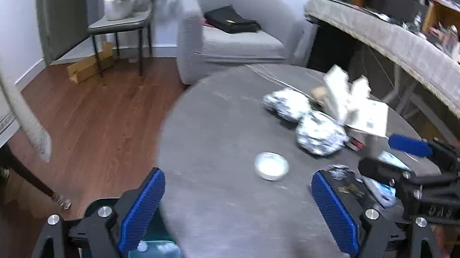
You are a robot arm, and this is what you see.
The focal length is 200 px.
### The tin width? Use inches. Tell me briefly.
The real-world width of the tin is close to 1.5in.

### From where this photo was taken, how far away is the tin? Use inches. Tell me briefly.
The camera sees the tin at a depth of 8.0in.

